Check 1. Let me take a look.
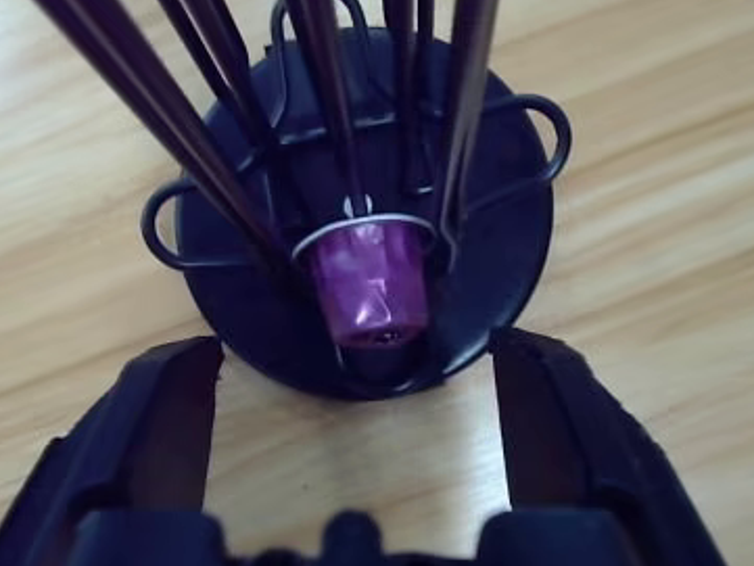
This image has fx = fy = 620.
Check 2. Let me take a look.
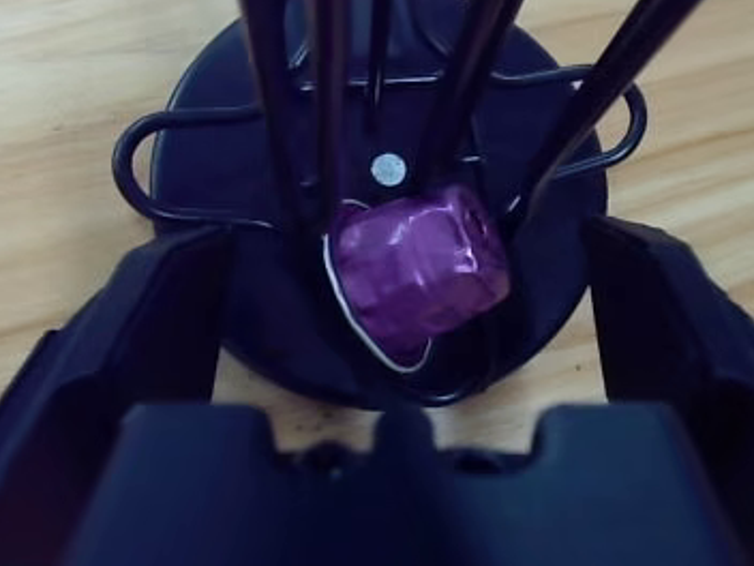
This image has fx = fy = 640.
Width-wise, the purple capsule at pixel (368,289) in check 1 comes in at 27 mm.
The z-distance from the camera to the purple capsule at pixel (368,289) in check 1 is 141 mm.
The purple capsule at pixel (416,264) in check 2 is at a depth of 114 mm.
